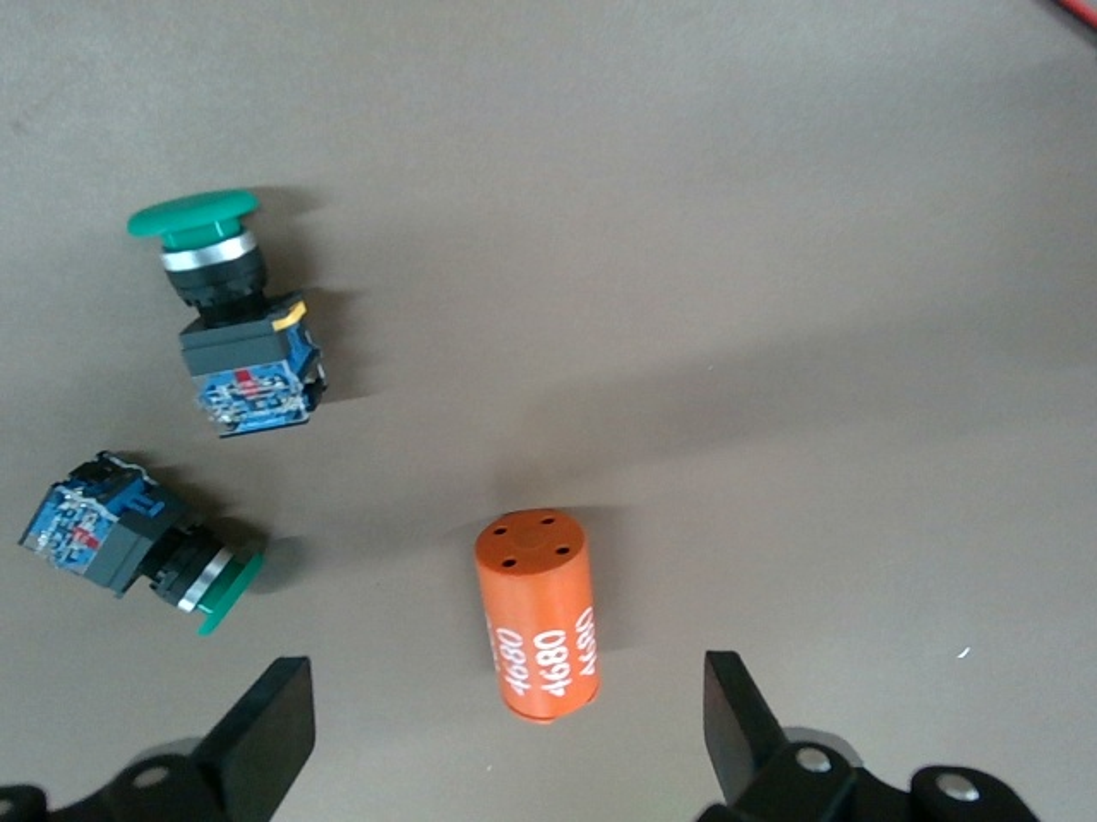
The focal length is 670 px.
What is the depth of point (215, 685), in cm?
31.6
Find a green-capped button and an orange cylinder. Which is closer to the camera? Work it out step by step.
Green-capped button: at (196, 221), depth ≈ 19.9 cm
Orange cylinder: at (532, 552), depth ≈ 25.8 cm
Comparison: 19.9 < 25.8
Closer to the camera: green-capped button
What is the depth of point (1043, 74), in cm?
22.0
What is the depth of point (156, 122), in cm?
21.3
